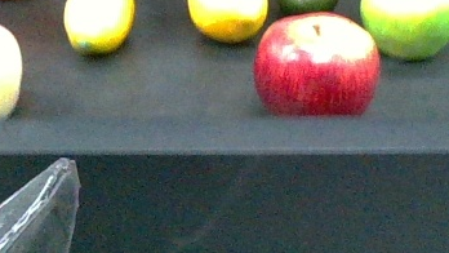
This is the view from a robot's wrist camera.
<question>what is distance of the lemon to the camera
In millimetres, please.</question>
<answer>439 mm</answer>
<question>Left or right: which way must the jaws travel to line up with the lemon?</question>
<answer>left</answer>
